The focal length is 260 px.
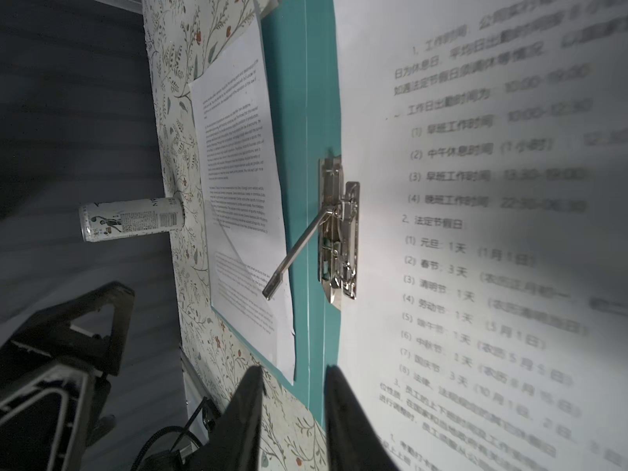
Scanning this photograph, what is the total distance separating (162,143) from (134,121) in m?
0.107

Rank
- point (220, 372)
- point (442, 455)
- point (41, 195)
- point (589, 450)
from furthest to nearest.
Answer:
point (41, 195)
point (220, 372)
point (442, 455)
point (589, 450)

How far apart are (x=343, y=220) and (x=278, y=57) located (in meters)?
0.132

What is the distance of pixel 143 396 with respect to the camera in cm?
60.7

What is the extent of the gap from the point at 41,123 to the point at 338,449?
66.8cm

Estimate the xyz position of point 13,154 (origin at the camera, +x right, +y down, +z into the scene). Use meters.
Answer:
(-0.526, -0.134, 0.417)

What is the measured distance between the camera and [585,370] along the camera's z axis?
0.100 m

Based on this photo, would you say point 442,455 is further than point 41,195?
No

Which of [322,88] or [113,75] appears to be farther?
[113,75]

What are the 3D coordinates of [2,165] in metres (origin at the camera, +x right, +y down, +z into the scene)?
(-0.538, -0.113, 0.411)

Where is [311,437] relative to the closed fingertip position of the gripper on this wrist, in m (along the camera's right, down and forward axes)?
(0.005, 0.122, 0.148)

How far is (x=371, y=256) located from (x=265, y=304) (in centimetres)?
15.0

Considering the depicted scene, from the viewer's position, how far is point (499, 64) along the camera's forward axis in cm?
10.3

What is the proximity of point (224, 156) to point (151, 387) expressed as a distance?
1.997 ft

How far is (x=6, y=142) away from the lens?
411 mm

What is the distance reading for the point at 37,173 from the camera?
1.447 feet

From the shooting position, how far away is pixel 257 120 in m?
0.229

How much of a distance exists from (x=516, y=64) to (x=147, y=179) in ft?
2.111

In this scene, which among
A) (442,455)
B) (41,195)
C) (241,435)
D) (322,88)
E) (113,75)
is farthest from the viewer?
(113,75)

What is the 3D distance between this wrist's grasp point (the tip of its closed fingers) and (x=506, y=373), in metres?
0.091

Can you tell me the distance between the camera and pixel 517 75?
10.0 cm

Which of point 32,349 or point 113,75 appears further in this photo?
point 113,75

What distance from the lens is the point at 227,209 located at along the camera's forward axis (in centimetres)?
31.0

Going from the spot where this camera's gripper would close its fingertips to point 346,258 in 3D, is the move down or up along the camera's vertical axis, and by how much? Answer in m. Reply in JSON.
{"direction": "up", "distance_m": 0.035}

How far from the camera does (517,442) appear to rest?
0.119 metres

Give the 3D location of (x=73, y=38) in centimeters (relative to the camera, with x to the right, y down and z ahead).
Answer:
(-45.5, -35.0, 45.6)

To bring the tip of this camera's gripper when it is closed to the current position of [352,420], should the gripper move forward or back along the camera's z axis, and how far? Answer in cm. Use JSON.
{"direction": "back", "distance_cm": 2.6}
